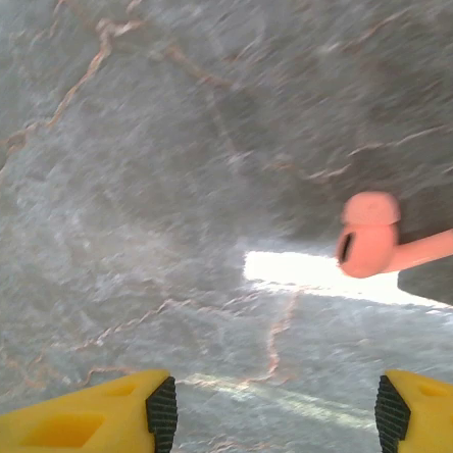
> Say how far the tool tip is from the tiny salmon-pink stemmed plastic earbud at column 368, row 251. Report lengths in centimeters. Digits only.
4.0
